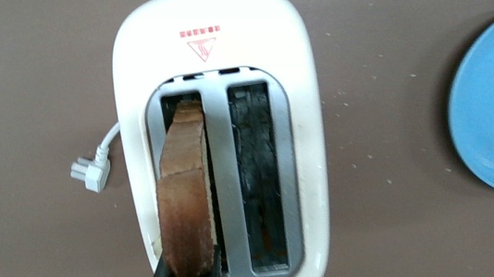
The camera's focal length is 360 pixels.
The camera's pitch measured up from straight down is 13 degrees.
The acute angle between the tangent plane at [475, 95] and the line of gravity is 83 degrees.
